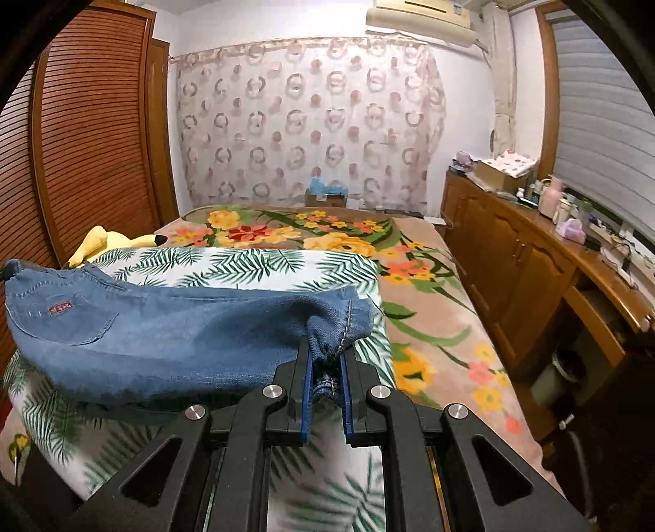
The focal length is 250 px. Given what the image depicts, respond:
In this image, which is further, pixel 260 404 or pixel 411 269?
pixel 411 269

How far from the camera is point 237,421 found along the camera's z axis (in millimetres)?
60

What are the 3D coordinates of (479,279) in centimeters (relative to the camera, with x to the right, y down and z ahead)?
(92.4, 0.6, 135.0)

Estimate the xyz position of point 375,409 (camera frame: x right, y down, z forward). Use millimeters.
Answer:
(15, 40, 70)

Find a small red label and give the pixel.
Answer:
(60,309)

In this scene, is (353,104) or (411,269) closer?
(411,269)

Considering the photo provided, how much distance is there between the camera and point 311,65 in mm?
1387

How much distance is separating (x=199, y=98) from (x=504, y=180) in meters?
2.271

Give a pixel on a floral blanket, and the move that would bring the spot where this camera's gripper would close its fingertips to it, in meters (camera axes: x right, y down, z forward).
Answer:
(409, 262), offset (0.290, -0.094, 0.736)

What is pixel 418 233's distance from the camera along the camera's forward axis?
46.76 inches

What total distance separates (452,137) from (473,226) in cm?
79.5

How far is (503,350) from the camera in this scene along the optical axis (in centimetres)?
102.5

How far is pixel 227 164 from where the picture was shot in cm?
183.9

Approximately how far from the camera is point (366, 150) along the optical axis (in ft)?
5.756

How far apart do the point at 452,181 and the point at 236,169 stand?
1.734 metres

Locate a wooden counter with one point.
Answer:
[553,254]

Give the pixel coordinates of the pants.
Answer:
[172,336]

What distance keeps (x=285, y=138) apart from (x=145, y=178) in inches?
43.88

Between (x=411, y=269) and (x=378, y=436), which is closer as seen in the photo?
(x=378, y=436)

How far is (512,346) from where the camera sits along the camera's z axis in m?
0.965

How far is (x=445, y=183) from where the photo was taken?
1826 mm
